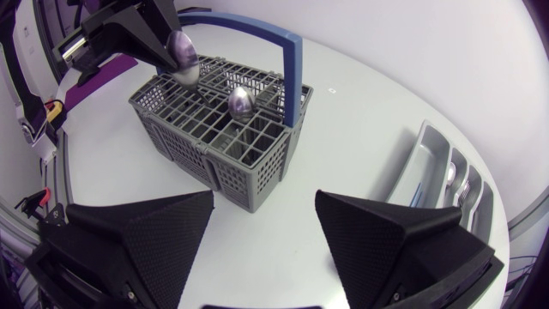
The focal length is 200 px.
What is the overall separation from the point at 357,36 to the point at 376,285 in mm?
716

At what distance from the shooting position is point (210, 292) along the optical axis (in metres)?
0.182

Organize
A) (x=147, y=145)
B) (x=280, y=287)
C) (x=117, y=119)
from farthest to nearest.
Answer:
(x=117, y=119) → (x=147, y=145) → (x=280, y=287)

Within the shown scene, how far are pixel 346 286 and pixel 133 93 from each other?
58.6cm

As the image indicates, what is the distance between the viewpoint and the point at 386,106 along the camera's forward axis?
429 mm

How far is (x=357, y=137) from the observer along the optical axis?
0.354 meters

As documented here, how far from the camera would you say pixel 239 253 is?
21.9 cm

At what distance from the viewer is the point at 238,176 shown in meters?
0.187

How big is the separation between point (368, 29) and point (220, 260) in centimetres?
72.7

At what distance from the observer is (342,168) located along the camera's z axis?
1.007ft

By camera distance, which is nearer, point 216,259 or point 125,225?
point 125,225

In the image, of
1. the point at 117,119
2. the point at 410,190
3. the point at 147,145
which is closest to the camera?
the point at 410,190

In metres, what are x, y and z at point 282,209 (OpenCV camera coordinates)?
(0.022, 0.089, 0.261)

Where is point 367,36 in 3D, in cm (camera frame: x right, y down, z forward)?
(34.2, -36.8, 52.4)

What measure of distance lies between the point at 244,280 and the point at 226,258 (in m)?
0.037

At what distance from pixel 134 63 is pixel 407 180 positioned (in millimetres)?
882

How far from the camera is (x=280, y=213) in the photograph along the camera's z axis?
0.257 meters

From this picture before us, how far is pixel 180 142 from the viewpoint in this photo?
0.684 ft

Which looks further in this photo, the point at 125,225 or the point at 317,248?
the point at 317,248

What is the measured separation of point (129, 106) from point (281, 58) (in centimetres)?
44.9

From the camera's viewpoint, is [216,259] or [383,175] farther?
[383,175]

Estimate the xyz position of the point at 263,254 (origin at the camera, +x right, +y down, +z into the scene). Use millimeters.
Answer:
(-4, 139, 220)

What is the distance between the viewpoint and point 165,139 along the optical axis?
23.6 cm
